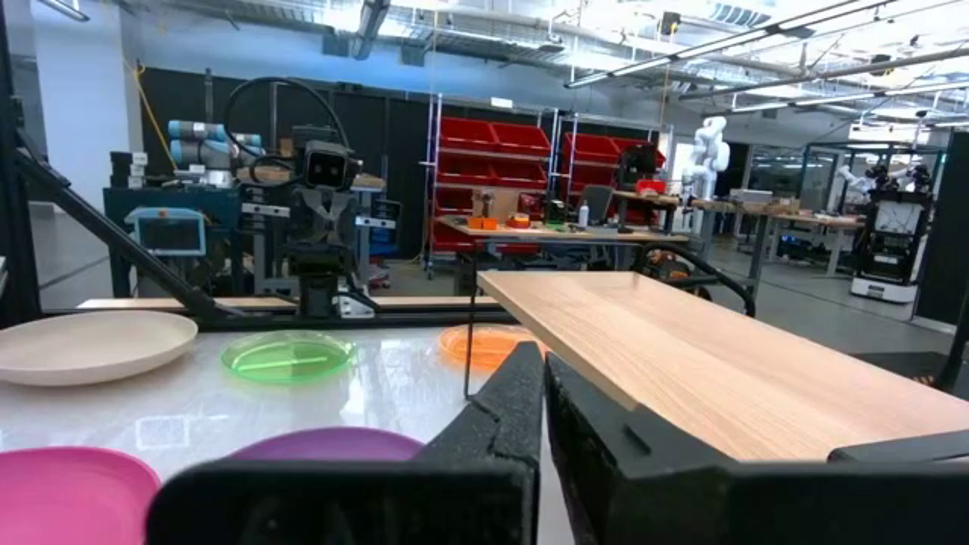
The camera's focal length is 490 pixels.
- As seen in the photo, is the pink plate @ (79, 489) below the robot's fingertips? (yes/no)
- yes
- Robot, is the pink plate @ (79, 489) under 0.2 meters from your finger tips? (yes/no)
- no
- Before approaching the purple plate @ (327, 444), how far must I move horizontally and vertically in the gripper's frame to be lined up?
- 0.137 meters left / 0.208 meters down
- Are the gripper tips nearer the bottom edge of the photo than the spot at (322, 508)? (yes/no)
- no
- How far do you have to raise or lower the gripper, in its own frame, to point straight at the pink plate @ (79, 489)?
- 0.196 meters down
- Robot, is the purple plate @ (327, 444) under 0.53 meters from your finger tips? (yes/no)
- yes
